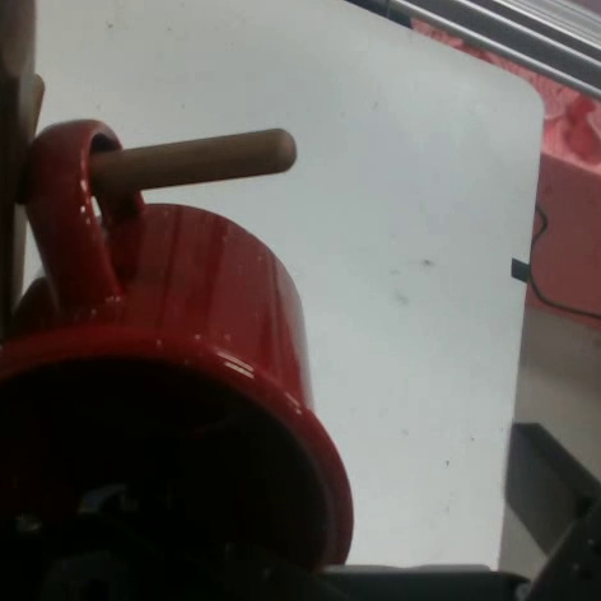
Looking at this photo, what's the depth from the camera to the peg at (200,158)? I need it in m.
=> 0.157
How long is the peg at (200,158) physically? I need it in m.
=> 0.044
